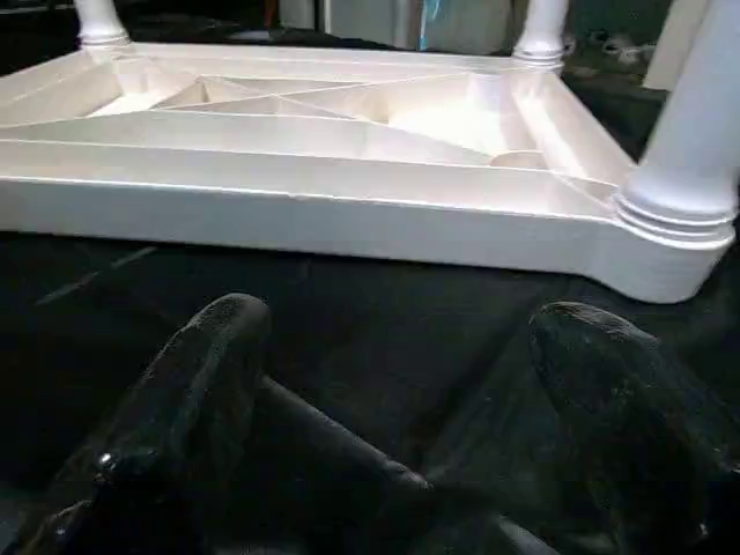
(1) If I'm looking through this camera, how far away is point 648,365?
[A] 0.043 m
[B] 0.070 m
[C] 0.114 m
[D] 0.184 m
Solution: B
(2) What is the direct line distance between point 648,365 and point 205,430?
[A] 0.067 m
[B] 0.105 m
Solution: A
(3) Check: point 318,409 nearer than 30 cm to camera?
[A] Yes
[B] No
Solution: A
